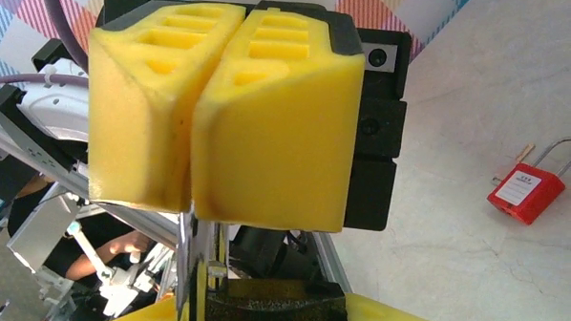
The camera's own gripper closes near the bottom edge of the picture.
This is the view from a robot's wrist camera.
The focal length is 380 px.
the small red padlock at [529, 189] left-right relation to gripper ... right
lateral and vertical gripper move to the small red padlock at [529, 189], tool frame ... 23.1 cm to the right; 8.4 cm down
